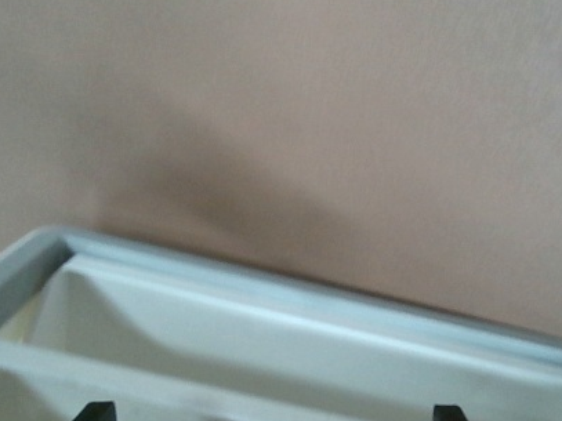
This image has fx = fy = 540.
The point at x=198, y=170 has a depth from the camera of 25cm.
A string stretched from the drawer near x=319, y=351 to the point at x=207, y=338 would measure 5cm.
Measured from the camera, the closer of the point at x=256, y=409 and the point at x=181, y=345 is the point at x=256, y=409.
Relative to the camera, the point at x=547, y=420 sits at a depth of 24cm.
